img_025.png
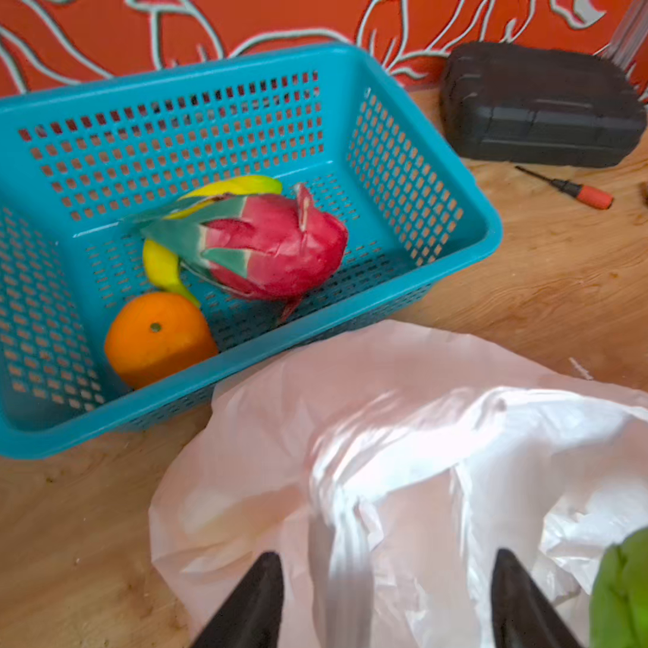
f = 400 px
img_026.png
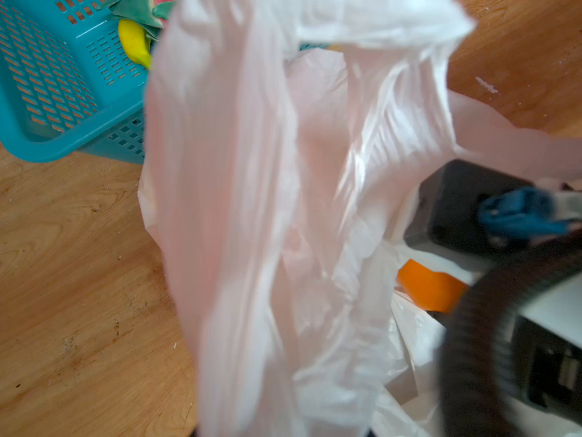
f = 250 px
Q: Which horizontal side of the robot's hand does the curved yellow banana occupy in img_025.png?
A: left
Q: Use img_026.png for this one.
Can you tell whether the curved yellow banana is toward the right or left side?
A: left
